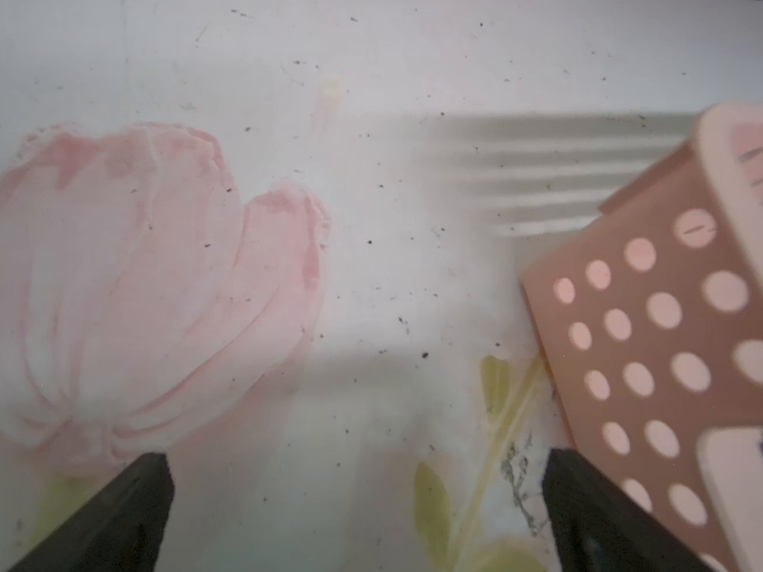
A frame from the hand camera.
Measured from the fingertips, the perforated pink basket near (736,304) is 87mm away.
